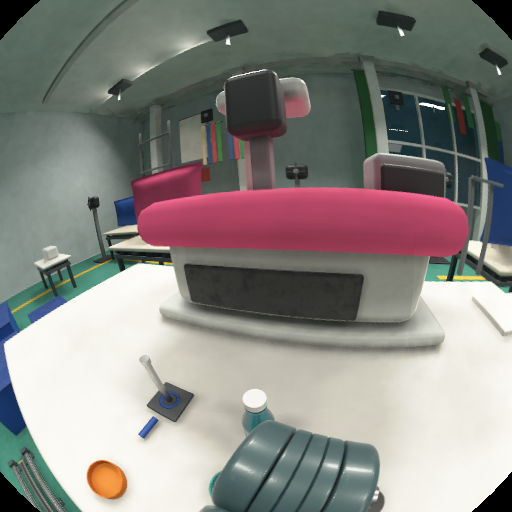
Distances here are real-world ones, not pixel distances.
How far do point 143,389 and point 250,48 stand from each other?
542.3 centimetres

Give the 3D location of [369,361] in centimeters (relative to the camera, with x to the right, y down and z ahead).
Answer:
(30.2, 28.0, 42.6)

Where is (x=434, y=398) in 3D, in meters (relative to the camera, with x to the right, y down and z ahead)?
(0.417, 0.333, 0.250)

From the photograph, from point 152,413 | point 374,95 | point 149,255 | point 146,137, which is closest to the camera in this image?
point 152,413

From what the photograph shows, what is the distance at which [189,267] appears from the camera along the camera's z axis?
23.31 inches

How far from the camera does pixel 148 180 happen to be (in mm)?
2215

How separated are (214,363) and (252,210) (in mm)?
406

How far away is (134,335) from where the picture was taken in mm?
583

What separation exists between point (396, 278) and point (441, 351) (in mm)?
306

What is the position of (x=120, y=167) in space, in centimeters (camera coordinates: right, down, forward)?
(-467.4, -305.3, 539.8)

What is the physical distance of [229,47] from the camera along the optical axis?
2636 millimetres

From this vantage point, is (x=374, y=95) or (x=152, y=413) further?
(x=374, y=95)

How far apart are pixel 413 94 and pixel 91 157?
8869mm

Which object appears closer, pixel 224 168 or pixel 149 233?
pixel 149 233

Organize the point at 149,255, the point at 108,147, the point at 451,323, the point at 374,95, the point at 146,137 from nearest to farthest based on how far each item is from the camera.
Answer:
the point at 451,323, the point at 149,255, the point at 374,95, the point at 108,147, the point at 146,137

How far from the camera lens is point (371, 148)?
3399 millimetres

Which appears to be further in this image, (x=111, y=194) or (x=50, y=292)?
(x=111, y=194)

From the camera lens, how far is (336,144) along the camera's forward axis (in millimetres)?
4385

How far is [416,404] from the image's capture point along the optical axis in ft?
0.85

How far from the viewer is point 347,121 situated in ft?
13.30

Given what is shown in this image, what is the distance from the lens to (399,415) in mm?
254

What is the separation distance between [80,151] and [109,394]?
6.87 m

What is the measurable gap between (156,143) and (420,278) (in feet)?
21.71
